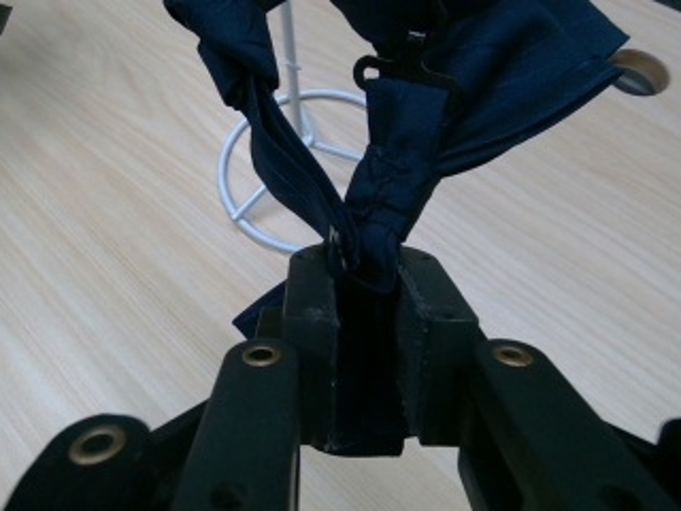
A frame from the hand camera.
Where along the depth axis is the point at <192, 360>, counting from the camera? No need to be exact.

approximately 27cm

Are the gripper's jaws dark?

Yes, the gripper's jaws are dark.

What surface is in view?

A pale wood-grain surface.

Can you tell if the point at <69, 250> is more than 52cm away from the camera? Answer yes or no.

no

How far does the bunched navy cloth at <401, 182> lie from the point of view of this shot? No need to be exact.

approximately 9cm

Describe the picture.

A dark gripper holds bunched navy fabric with a black hook-like fitting above a pale wood-grain surface, with a white round wire base behind it.

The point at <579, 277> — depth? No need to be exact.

approximately 29cm

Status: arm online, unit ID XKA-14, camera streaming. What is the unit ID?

The unit ID is XKA-14.

